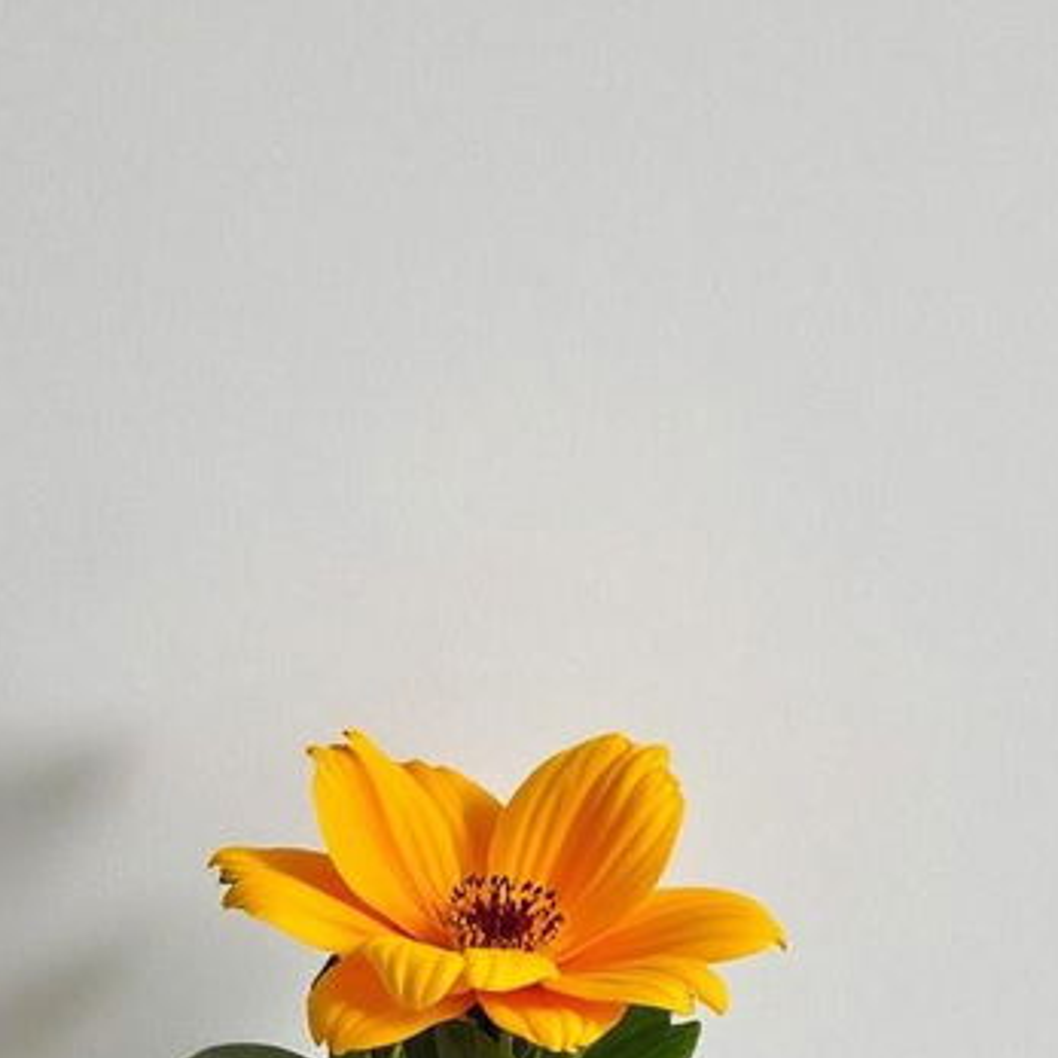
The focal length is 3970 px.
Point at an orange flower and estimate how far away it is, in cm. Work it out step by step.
Position in the image: (495, 900)
Edges: (227, 888), (769, 913)
Size in the image = √((769 - 227)² + (913 - 888)²) = 543 px
True size ≈ 17.1 cm
Distance = focal length · true size / size in the image = 3970 · 17.1 / 543 = 125.0 cm
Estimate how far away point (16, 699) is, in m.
1.352
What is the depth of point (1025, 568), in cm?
134.6
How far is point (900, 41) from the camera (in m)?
1.341
